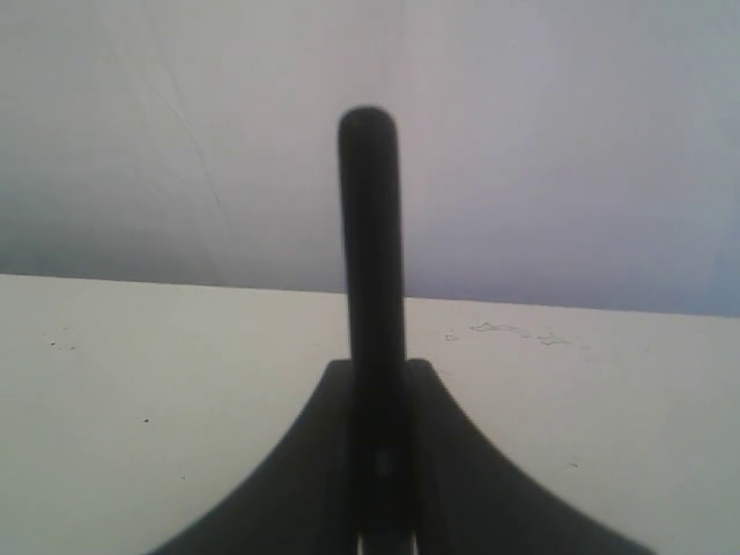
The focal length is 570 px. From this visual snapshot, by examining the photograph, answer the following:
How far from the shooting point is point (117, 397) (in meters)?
0.423

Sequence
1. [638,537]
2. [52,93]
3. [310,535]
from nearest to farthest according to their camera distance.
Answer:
[310,535] → [638,537] → [52,93]

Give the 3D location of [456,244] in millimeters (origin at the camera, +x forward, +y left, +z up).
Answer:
(515, -79, 8)

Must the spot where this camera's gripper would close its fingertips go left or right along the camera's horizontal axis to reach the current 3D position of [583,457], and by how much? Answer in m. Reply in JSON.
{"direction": "right", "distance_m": 0.128}

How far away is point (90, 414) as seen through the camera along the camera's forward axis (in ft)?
1.356

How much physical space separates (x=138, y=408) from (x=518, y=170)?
339mm

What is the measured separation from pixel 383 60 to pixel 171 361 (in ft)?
0.915

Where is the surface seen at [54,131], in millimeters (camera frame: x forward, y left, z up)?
(530, 289, 112)

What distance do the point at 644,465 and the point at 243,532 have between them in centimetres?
33.9

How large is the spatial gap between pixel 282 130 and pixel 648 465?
355 mm

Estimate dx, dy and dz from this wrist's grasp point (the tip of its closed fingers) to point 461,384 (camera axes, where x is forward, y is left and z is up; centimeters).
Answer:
(27.7, -6.3, -5.8)

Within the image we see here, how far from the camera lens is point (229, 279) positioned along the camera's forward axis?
0.607m

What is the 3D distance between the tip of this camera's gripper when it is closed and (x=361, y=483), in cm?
2.2

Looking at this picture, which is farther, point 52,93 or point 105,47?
point 52,93

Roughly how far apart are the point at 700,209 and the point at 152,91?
1.492 feet

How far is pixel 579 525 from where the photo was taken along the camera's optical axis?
0.064m

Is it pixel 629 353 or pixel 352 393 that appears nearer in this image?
pixel 352 393

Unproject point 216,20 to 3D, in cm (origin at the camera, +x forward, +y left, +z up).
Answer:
(42.6, 11.3, 17.3)

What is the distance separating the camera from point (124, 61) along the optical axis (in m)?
0.466

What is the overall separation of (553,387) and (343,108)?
0.259 metres

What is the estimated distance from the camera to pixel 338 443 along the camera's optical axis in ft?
0.292

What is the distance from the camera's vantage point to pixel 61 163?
1.823 ft

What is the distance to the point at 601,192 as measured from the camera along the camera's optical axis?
18.02 inches

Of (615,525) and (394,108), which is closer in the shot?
(615,525)

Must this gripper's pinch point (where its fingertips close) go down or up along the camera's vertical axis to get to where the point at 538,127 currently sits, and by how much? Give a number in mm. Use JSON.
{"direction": "up", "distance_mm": 128}

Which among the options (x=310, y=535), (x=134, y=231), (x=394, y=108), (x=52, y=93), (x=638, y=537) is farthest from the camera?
(x=134, y=231)

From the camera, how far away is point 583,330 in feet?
1.388
